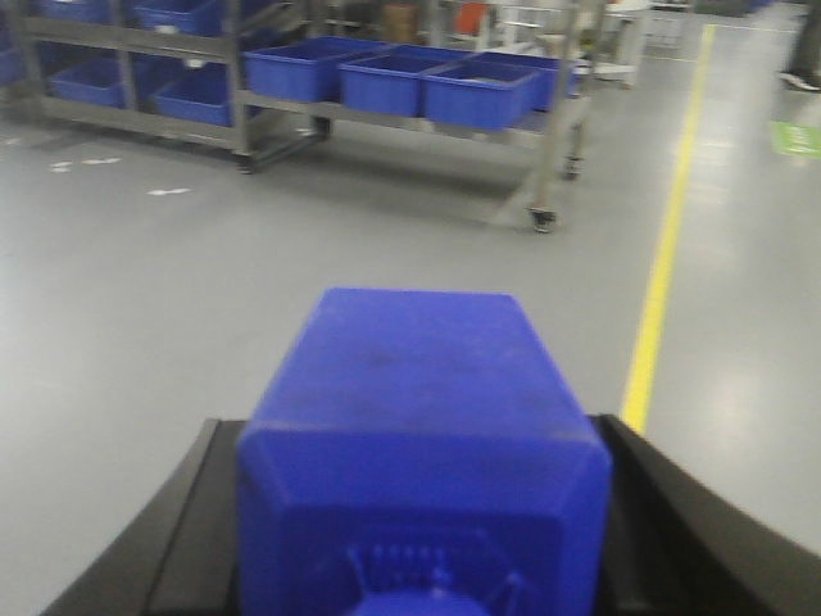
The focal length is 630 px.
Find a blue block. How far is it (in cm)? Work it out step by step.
Position in the image: (423, 467)
Endpoints: (237, 452), (607, 452)
Size in pixels = 607 - 237 = 370 px
Physical size: about 4.5 cm
Distance from the camera = focal length * physical size / size in pixels = 630 * 4.5 / 370 = 7.7 cm
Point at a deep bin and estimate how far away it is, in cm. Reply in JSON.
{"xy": [300, 71], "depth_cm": 253.8}
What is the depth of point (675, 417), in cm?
162.3
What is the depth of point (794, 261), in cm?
232.8
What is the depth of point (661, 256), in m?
2.359
